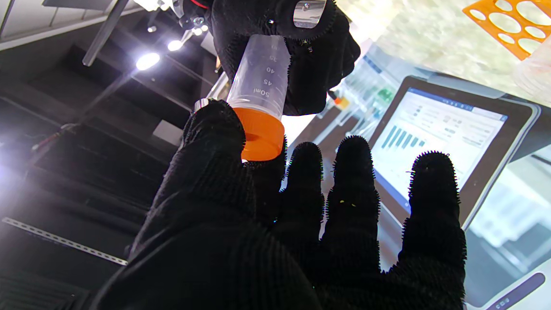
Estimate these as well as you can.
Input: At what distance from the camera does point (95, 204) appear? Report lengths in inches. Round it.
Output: About 107 inches from the camera.
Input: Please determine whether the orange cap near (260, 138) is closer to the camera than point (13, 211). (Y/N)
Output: Y
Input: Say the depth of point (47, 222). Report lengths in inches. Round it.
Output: It's roughly 91 inches from the lens.
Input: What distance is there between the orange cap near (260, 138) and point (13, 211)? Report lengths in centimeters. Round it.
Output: Around 307 centimeters.
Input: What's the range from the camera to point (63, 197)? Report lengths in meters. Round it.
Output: 2.58 meters, roughly.
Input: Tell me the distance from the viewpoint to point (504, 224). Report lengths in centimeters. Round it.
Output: Depth: 47 centimeters.
